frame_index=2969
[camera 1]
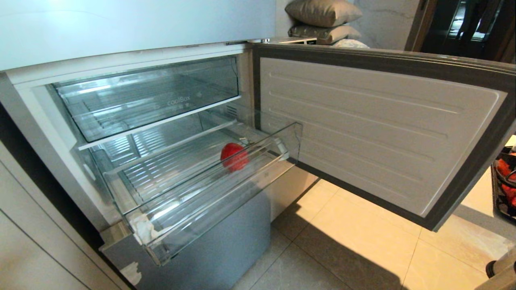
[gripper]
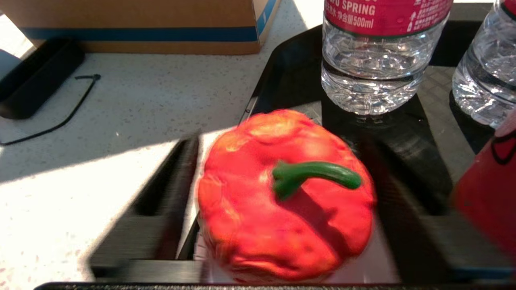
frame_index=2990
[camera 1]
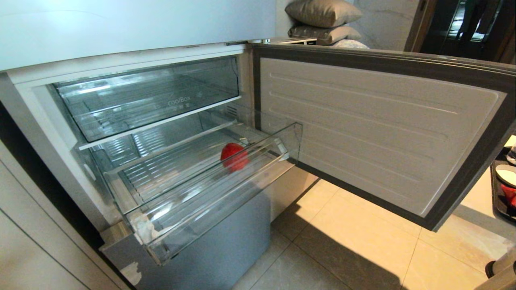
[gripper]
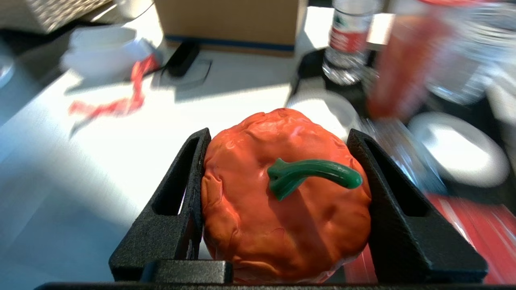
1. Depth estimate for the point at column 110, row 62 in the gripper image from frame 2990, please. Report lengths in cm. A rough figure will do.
~48 centimeters
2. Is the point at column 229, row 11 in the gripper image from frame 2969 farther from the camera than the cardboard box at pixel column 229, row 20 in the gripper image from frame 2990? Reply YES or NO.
NO
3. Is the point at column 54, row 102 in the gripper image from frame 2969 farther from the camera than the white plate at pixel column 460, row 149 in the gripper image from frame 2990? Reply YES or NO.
NO
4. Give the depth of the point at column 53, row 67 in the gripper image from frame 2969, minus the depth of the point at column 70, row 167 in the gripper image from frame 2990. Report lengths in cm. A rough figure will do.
-11 centimeters
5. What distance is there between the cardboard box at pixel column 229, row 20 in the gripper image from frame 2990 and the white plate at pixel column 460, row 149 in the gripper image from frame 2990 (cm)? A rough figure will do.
~43 centimeters
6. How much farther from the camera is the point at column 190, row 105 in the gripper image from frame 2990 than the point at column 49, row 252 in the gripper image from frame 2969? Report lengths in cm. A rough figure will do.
28 centimeters
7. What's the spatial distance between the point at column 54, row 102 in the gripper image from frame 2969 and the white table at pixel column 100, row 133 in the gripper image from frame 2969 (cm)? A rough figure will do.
~8 centimeters
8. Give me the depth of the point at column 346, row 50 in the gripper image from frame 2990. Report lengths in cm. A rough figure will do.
~42 centimeters
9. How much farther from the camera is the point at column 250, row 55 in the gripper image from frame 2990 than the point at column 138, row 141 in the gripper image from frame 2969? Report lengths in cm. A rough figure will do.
32 centimeters
